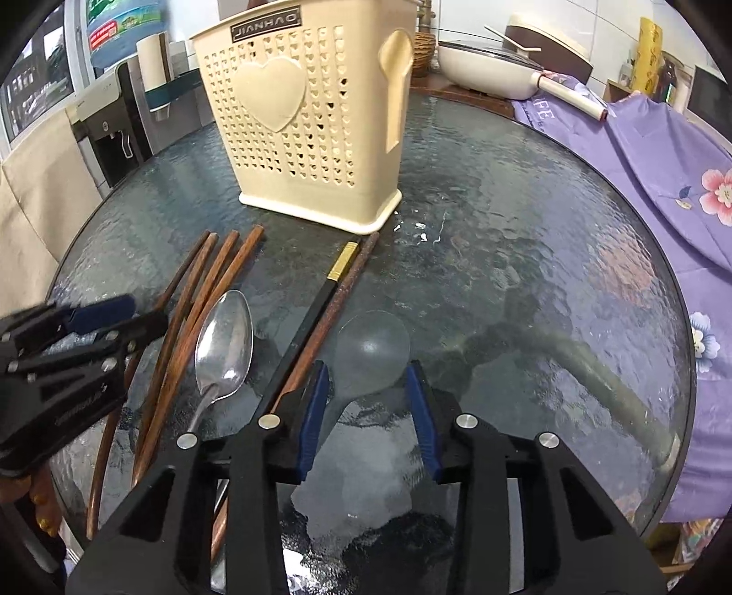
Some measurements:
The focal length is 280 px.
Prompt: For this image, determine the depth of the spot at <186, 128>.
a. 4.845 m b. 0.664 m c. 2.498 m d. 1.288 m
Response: b.

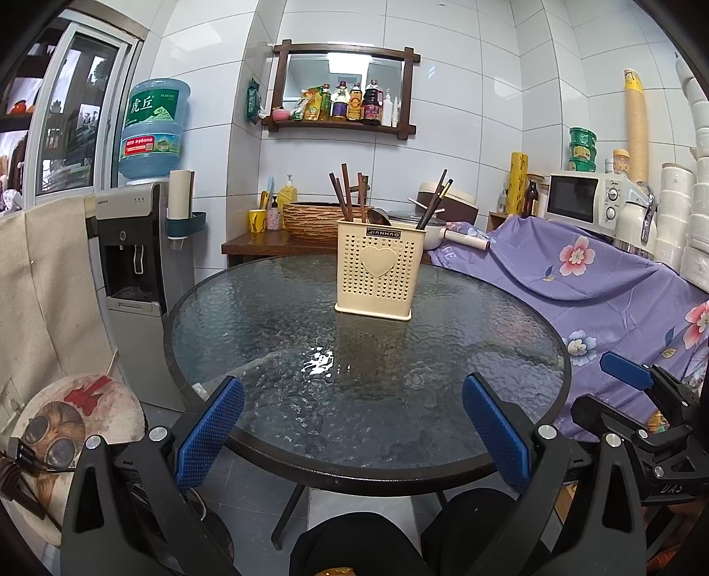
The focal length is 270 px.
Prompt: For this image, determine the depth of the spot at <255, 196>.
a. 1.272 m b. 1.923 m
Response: a.

